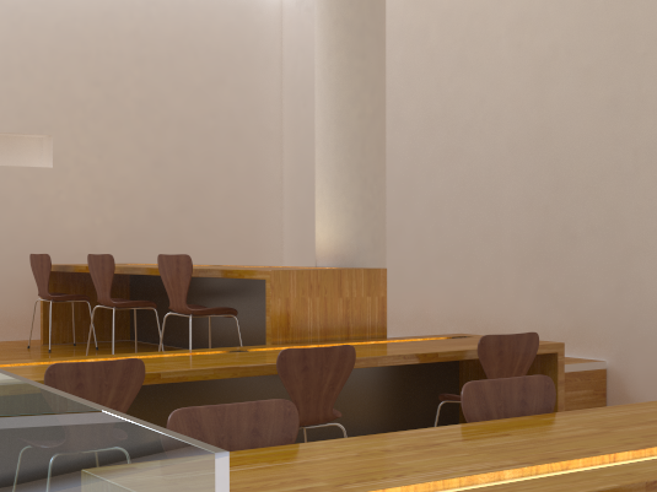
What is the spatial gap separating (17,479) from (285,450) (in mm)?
675

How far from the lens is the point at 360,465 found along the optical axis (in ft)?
7.97

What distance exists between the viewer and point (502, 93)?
775 centimetres

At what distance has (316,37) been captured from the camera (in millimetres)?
6577

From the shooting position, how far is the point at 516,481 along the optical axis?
7.48 feet

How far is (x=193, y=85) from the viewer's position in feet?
30.9

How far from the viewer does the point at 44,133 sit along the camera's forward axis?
8621mm

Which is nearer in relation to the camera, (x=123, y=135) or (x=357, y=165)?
(x=357, y=165)

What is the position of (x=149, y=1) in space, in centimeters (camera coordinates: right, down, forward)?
(-152, -206, 918)

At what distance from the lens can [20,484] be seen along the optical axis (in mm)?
2627

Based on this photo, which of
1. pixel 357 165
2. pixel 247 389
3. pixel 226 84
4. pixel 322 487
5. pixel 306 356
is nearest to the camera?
pixel 322 487

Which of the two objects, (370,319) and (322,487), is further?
(370,319)

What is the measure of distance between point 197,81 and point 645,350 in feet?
15.0

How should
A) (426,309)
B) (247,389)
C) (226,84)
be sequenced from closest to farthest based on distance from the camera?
(247,389) → (426,309) → (226,84)

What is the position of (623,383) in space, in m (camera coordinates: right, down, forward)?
(1.83, 0.86, 6.91)

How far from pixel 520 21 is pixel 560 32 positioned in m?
0.38

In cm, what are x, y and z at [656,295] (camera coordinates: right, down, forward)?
(197, 30, 672)

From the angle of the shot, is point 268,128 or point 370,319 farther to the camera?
point 268,128

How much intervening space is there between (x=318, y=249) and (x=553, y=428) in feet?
12.1

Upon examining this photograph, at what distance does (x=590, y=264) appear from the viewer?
7129 mm

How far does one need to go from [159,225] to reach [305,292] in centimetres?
383

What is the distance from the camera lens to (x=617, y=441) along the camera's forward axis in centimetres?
277

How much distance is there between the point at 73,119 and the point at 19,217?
93 centimetres
